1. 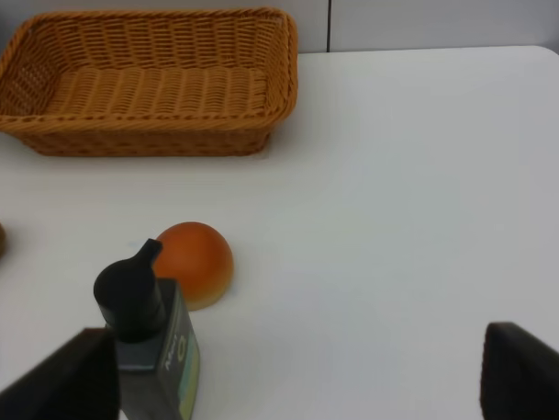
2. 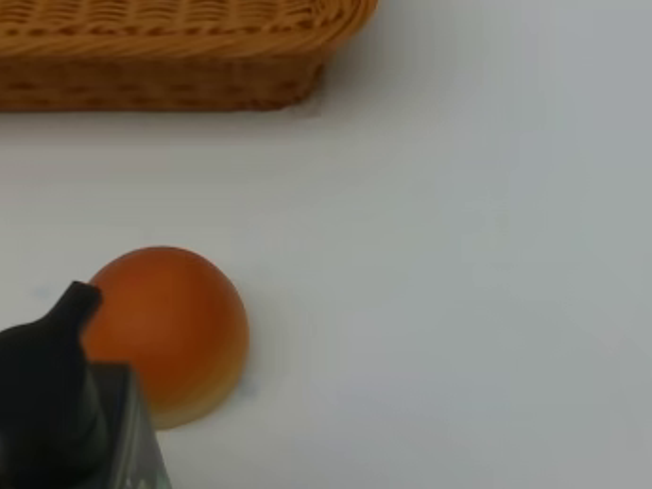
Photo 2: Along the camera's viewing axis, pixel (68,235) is 50.0 cm out.
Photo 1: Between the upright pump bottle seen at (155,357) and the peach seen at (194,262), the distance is 12.2 cm.
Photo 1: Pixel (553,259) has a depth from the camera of 46.1 cm.
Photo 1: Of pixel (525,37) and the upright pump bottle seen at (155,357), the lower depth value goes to the upright pump bottle seen at (155,357).
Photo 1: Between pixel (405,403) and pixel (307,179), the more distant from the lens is pixel (307,179).
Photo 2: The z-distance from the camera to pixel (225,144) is 53.5 cm.
